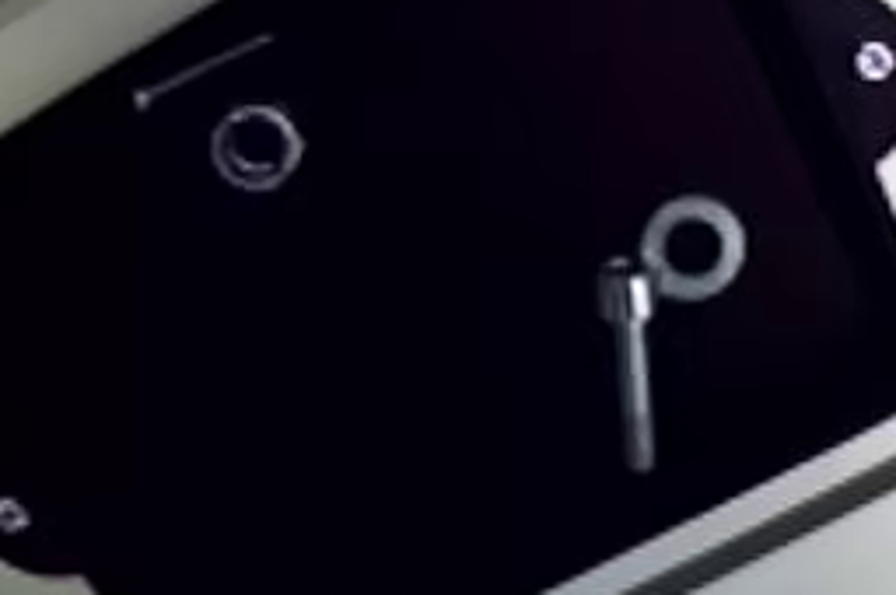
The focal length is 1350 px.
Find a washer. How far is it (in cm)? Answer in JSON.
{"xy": [691, 246], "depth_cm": 29.0}
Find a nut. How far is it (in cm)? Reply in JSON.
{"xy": [264, 145], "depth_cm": 27.3}
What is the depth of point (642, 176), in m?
0.283
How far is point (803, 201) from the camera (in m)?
0.287
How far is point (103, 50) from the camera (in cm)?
27.2
